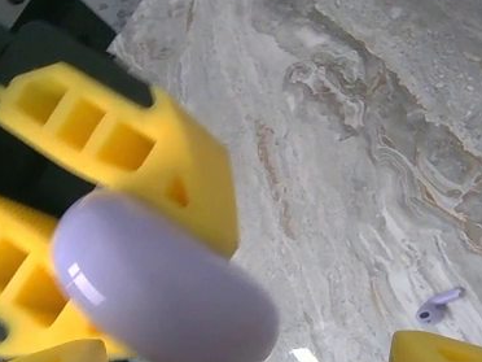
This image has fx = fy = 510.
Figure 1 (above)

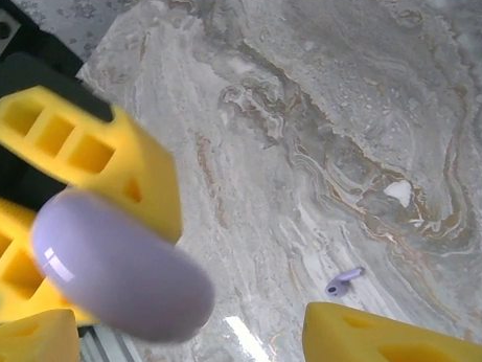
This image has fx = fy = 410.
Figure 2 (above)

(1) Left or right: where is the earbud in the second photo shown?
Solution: right
